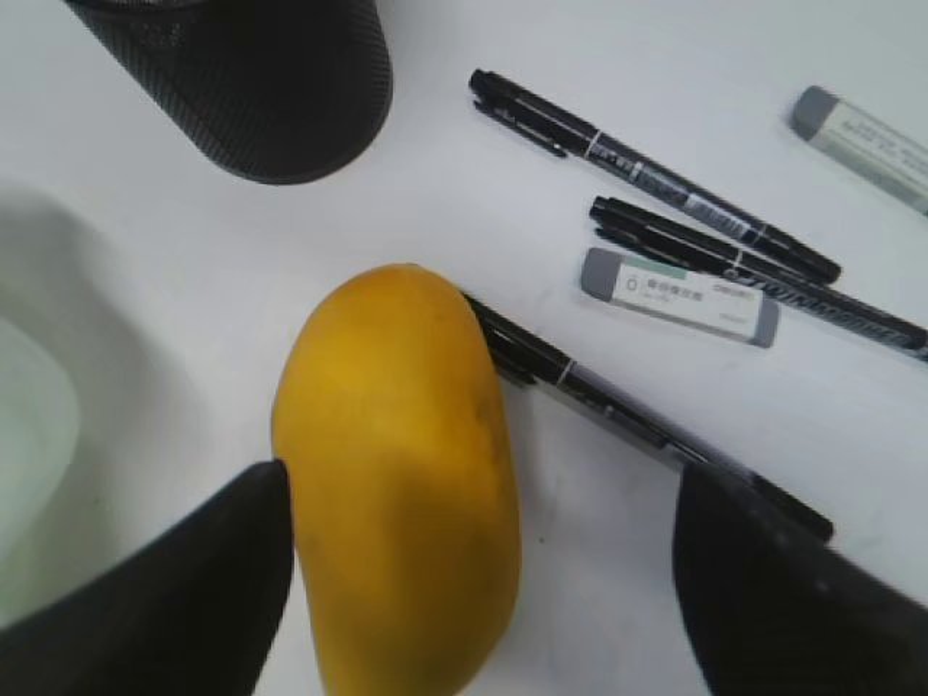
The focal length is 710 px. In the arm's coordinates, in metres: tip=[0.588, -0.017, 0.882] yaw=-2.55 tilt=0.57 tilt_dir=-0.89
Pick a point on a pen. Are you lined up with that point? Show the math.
Pen: at (638, 421)
Spot straight below the gripper: (492, 502)
Error right in the image ≈ 0.046 m
Error up in the image ≈ 0.026 m
Image right, in the arm's axes = (cos(yaw), sin(yaw)) = (cos(-2.55), sin(-2.55)) = (-0.830, -0.558)
Image up, in the arm's axes = (-sin(yaw), cos(yaw)) = (0.558, -0.830)
Move = error right × image right + error up × image up = 0.046 × (-0.830, -0.558) + 0.026 × (0.558, -0.830) = (-0.024, -0.047) m
Target = tip + move = (0.588, -0.017) + (-0.024, -0.047) = (0.564, -0.064) m
Length of the move = √((-0.024)² + (-0.047)²) = 0.053 m
Lined up (within 0.02 m)? 0.053 ≥ 0.02, so no
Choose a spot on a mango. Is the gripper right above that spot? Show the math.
Mango: at (399, 480)
Spot straight below the gripper: (492, 502)
Error right in the image ≈ -0.019 m
Error up in the image ≈ 0.008 m
Image right, in the arm's axes = (cos(yaw), sin(yaw)) = (cos(-2.55), sin(-2.55)) = (-0.830, -0.558)
Image up, in the arm's axes = (-sin(yaw), cos(yaw)) = (0.558, -0.830)
Move = error right × image right + error up × image up = -0.019 × (-0.830, -0.558) + 0.008 × (0.558, -0.830) = (0.020, 0.004) m
Target = tip + move = (0.588, -0.017) + (0.020, 0.004) = (0.608, -0.013) m
Length of the move = √(0.020² + 0.004²) = 0.02040 m
Lined up (within 0.02 m)? 0.02040 ≥ 0.02, so no
